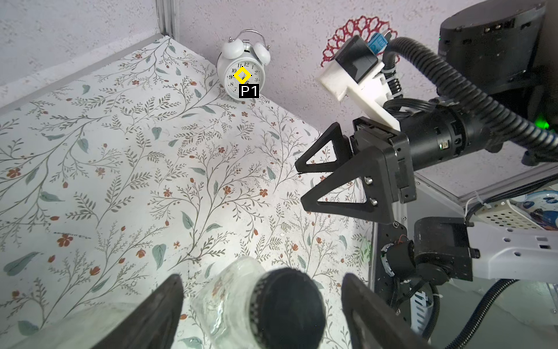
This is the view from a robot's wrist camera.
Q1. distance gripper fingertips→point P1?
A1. 45.0 centimetres

